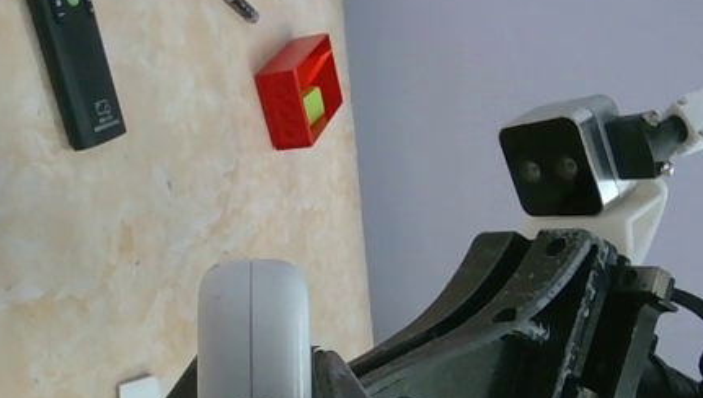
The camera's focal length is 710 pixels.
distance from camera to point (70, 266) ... 0.341 m
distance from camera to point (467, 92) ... 0.797 m
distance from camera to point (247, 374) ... 0.097 m
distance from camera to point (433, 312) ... 0.259 m
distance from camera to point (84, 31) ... 0.346 m
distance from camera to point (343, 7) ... 0.827 m
